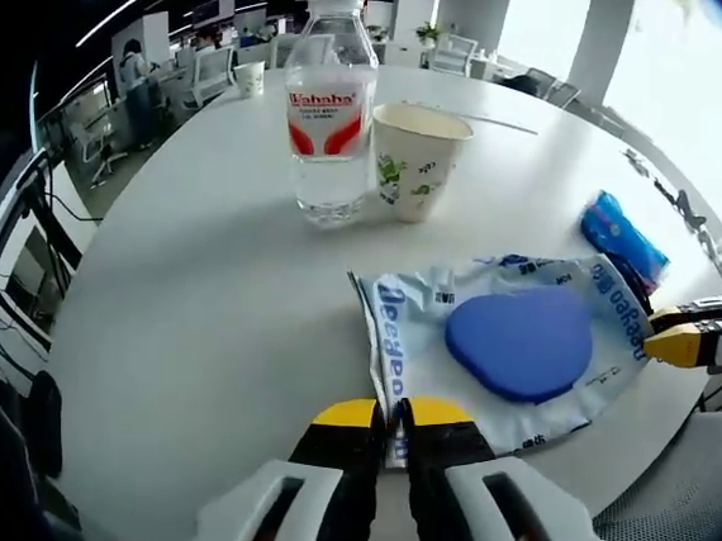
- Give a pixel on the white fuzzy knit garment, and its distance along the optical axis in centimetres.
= not found
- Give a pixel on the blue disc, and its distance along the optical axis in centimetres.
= [519, 340], 13.1 centimeters
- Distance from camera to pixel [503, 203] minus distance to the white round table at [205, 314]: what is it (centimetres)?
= 8.6
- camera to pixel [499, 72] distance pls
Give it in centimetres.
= 214.5
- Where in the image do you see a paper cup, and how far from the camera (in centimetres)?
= [418, 160], 16.4 centimeters
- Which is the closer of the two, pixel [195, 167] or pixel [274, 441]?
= pixel [274, 441]
